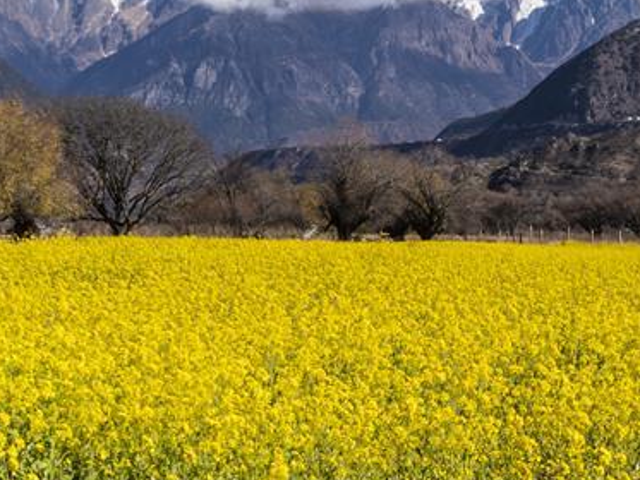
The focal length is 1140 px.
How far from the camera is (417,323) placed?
13.5m

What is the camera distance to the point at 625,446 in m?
7.32

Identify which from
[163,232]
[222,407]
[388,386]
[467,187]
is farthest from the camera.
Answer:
[467,187]

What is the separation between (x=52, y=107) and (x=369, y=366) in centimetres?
6232

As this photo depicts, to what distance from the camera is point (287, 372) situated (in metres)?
9.67

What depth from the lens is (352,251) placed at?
2719 cm

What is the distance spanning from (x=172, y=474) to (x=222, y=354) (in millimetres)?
4002

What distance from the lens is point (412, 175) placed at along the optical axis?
5623 centimetres

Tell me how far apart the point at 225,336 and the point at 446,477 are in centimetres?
533

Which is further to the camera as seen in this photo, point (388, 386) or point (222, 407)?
point (388, 386)

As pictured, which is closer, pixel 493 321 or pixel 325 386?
pixel 325 386

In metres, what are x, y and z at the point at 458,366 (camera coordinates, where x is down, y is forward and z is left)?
(1.19, 10.64, -1.31)

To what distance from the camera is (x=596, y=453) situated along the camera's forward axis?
706 centimetres

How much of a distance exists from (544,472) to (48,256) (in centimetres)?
1701

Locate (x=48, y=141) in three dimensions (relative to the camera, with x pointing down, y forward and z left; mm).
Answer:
(-4374, 52040, 12097)

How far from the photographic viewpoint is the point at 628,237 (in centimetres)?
5901

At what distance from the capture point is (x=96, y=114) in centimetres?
6540

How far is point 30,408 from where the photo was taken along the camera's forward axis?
7459 mm

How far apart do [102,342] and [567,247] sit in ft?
91.1

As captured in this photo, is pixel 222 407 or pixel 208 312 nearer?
pixel 222 407

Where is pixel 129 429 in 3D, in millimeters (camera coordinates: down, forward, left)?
(1155, 6930, 1155)

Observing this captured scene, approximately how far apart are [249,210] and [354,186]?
56.0 ft

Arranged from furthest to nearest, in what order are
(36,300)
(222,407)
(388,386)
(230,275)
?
(230,275), (36,300), (388,386), (222,407)
